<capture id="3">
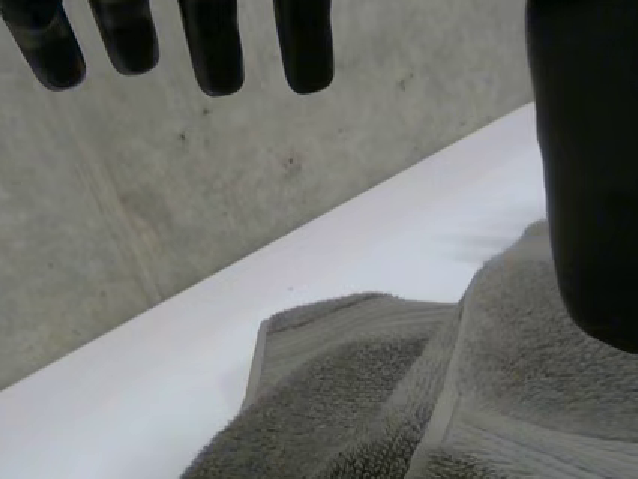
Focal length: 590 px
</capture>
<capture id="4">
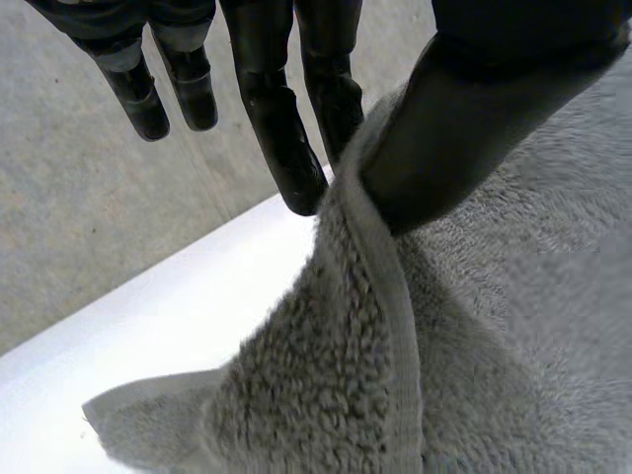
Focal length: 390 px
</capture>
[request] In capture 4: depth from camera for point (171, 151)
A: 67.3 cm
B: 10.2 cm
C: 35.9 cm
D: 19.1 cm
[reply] A
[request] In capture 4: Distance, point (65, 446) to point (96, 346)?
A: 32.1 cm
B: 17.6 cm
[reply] B
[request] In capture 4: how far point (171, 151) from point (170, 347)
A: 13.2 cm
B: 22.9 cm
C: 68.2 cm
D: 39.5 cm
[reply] D
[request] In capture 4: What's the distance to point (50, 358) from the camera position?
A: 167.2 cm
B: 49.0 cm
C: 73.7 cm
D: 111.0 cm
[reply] B
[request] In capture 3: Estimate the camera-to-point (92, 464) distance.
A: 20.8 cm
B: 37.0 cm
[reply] B
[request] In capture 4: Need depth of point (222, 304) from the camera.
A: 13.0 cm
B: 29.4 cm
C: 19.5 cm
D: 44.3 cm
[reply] D
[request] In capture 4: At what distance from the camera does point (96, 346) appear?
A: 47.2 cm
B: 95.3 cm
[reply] A
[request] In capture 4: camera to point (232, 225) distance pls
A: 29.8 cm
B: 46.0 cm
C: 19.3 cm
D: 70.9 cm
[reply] D
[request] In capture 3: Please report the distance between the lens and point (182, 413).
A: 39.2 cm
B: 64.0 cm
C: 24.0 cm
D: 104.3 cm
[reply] A
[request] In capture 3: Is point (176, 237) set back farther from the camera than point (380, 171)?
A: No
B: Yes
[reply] A
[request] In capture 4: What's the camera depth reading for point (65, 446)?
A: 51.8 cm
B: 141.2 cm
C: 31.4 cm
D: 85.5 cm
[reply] C
